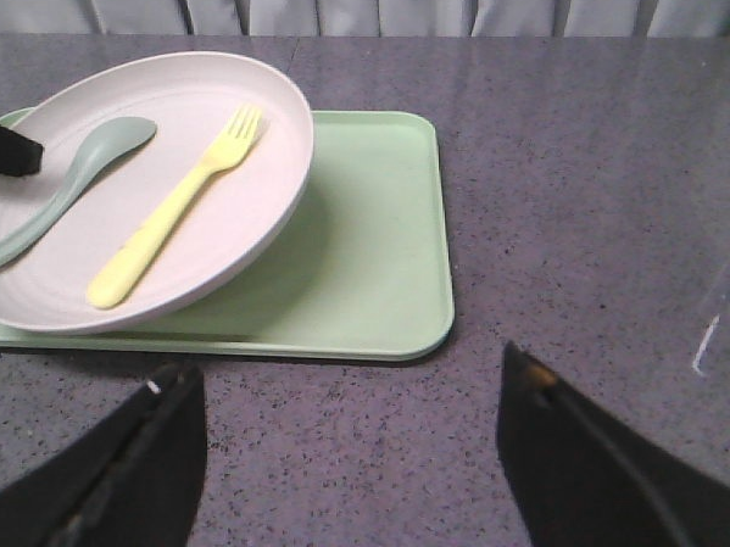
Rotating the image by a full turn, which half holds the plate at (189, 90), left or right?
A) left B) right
A)
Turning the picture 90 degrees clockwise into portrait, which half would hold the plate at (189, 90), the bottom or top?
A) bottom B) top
B)
